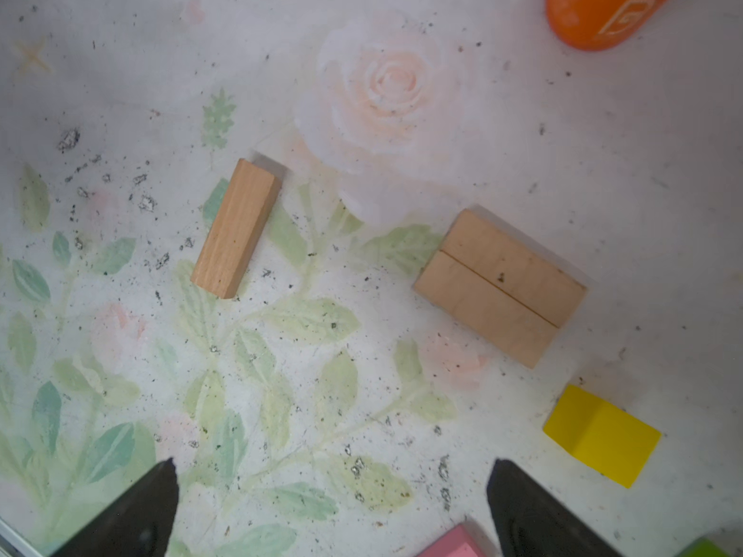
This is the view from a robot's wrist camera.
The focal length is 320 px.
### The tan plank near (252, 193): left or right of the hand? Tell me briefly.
I'd say left.

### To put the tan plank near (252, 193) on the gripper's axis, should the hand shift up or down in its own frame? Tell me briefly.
Move the gripper up.

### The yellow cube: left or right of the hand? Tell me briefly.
I'd say right.

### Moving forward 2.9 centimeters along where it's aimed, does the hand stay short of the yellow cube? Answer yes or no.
Yes

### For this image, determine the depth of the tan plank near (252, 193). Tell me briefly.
The tan plank near (252, 193) sits about 18.7 centimeters away.

